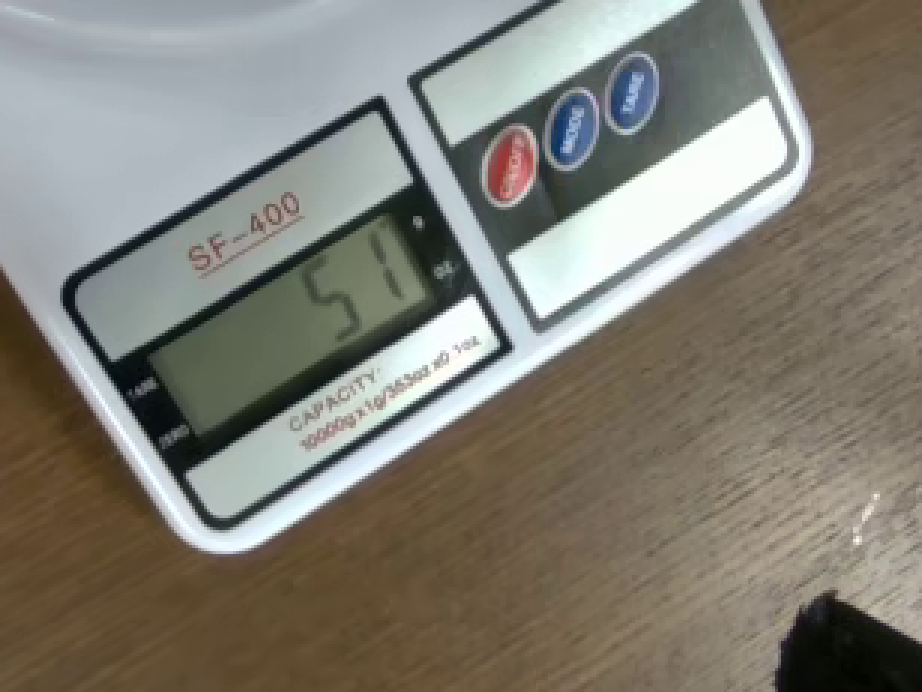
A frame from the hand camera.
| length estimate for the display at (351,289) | 2 inches |
